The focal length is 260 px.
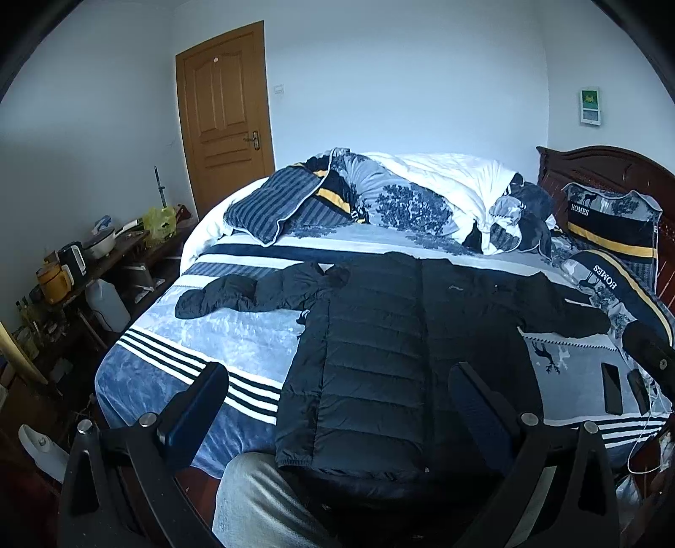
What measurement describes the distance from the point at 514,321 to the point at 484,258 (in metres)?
0.40

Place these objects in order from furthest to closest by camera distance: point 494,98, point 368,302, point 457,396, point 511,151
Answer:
point 511,151 > point 494,98 > point 368,302 > point 457,396

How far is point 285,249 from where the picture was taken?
1005 mm

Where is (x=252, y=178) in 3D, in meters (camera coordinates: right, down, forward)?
(-0.782, -1.060, 2.199)

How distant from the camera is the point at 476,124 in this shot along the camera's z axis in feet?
5.17

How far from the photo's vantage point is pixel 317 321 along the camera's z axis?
59.8 cm

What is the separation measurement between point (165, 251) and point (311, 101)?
5.352 feet

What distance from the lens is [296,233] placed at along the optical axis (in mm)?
1124

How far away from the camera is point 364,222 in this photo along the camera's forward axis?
1183mm

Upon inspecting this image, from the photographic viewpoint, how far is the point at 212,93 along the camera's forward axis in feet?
5.62

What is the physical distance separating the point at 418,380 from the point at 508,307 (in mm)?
374

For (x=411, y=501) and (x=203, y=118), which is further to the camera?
(x=203, y=118)

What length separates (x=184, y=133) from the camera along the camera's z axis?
196.0 cm

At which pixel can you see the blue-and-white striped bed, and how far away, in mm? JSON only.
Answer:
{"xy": [177, 363], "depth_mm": 529}

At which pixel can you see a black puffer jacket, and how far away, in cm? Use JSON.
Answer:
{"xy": [380, 358], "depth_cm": 49.4}

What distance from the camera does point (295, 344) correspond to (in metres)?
0.58

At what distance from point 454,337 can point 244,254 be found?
82.8 cm

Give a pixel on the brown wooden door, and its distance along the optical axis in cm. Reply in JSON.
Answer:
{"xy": [226, 110], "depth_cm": 181.4}

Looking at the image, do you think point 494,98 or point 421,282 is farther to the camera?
point 494,98

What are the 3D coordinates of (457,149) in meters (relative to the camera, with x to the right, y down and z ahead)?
(1.000, -1.165, 1.744)
